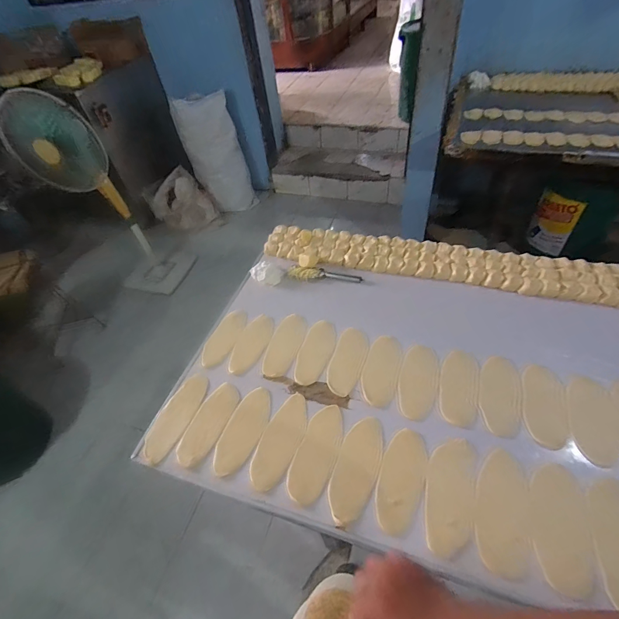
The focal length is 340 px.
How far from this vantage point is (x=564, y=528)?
20.61 inches

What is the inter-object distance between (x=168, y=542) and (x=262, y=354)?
1.018 meters

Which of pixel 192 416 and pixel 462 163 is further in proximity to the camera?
pixel 462 163

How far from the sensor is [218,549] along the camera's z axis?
1.296 metres

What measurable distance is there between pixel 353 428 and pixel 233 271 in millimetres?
2236

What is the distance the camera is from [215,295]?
8.598 feet

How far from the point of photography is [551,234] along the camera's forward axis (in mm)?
1900

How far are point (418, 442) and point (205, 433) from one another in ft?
1.420

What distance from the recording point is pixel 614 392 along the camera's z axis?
0.655m

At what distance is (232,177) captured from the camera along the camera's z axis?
8.749 ft

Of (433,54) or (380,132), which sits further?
(380,132)

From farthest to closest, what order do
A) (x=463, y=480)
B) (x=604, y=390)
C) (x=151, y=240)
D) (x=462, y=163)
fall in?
(x=151, y=240), (x=462, y=163), (x=604, y=390), (x=463, y=480)

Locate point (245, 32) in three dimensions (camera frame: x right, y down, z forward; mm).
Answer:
(-390, -1688, 2101)

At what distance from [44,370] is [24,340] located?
213mm

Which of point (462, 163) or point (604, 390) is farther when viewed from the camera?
point (462, 163)

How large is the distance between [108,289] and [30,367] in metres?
0.625

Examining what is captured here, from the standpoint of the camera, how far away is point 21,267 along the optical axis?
66.53 inches

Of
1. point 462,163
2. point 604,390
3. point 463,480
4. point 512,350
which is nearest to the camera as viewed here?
point 463,480

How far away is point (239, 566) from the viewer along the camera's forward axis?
125.9 centimetres

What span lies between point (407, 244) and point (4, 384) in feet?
6.348

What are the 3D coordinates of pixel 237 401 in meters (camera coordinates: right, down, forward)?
(-0.161, 0.205, 0.768)

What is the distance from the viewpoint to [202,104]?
232.1cm

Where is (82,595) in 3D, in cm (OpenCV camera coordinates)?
(-83.3, 104.9, 126.3)
